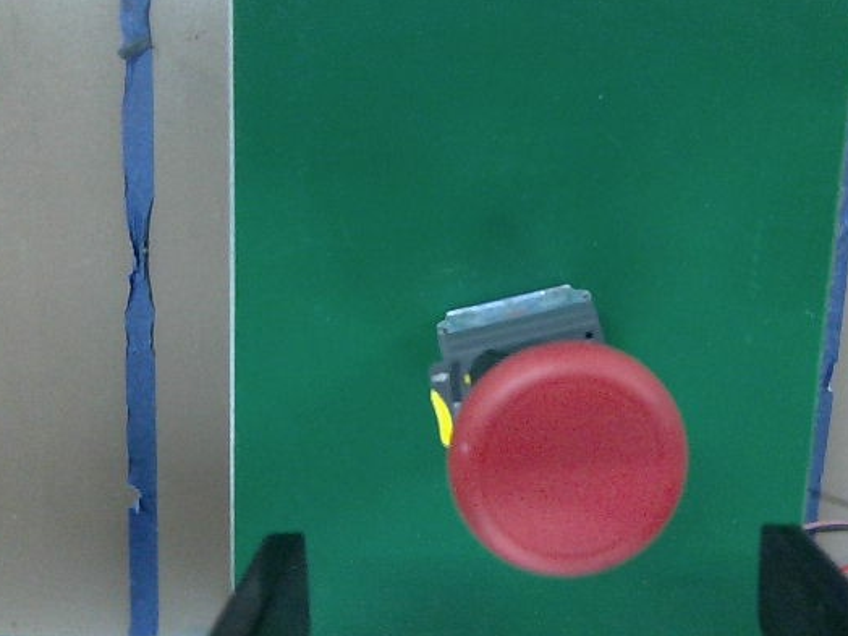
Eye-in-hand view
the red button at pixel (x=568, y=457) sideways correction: 0.7 cm to the right.
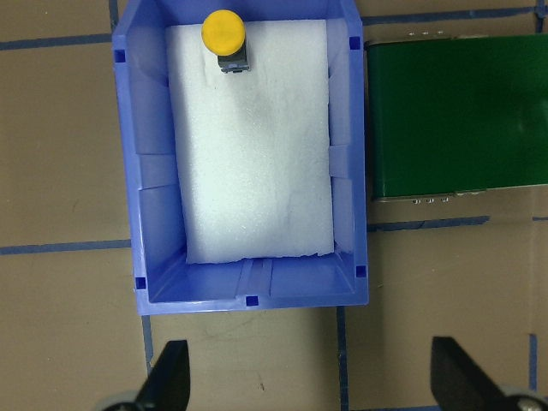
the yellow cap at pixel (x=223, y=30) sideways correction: 5.9 cm to the left.
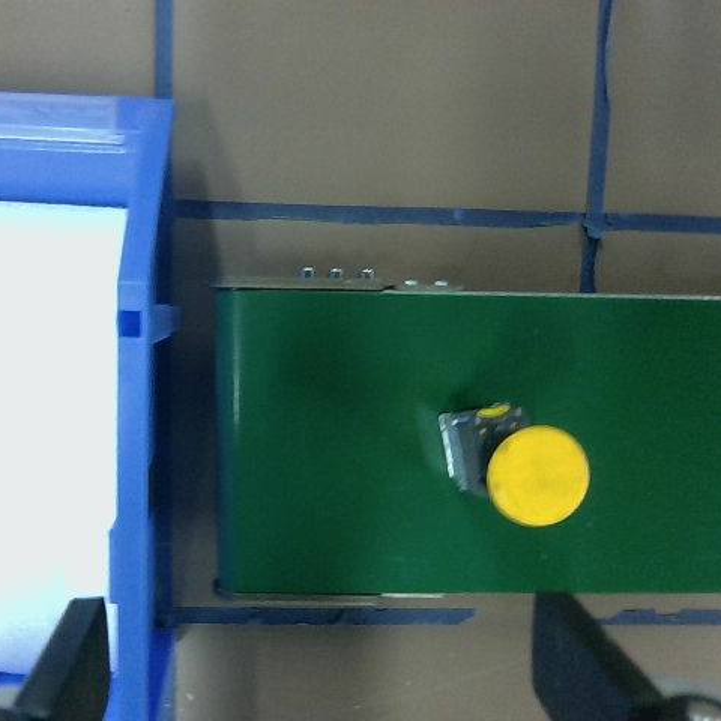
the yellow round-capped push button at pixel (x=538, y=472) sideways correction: 9.7 cm to the right.
